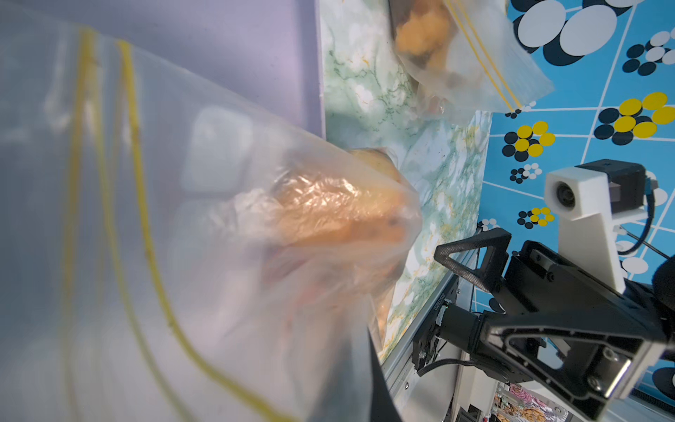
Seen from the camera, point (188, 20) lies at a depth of 0.09 metres.
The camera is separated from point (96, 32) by 0.07 metres.
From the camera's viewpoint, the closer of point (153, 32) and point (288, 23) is point (153, 32).
